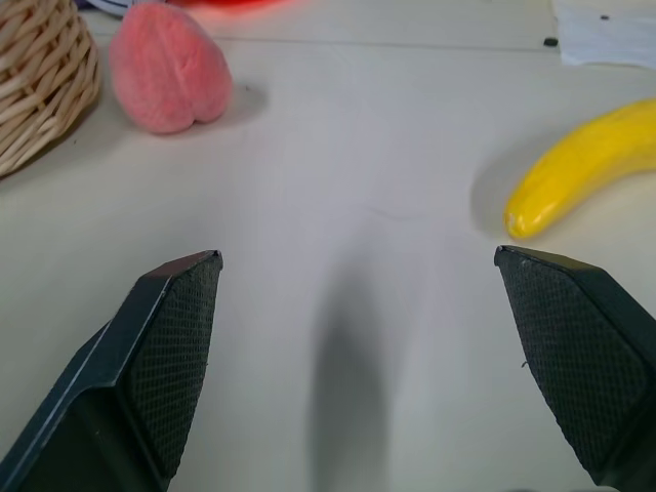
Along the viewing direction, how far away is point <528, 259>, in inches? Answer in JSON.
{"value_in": 3.5}
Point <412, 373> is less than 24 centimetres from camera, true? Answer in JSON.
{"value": true}
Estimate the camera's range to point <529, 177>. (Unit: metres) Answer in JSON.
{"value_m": 0.183}
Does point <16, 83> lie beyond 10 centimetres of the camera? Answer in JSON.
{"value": true}
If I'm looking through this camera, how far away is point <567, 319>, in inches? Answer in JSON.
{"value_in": 2.9}
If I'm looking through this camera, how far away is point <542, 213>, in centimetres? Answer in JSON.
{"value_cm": 17.2}
